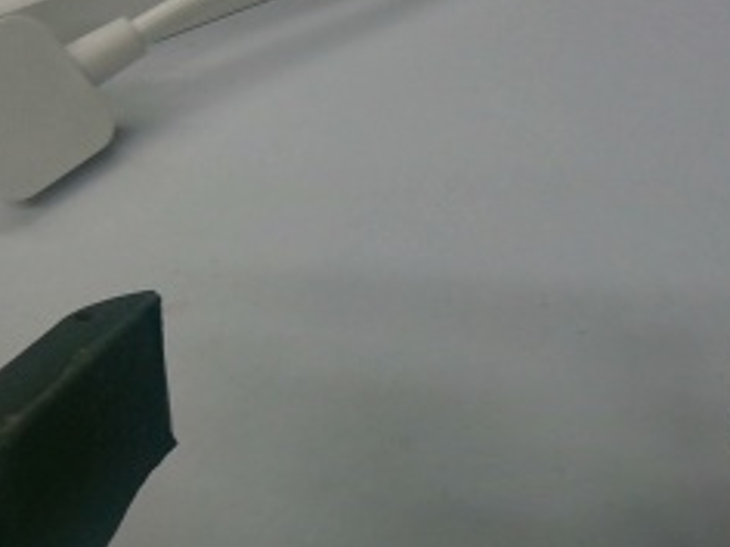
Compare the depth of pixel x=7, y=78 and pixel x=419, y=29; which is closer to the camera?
pixel x=7, y=78
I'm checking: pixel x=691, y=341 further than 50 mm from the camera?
Yes
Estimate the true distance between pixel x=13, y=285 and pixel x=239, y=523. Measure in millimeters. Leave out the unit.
85
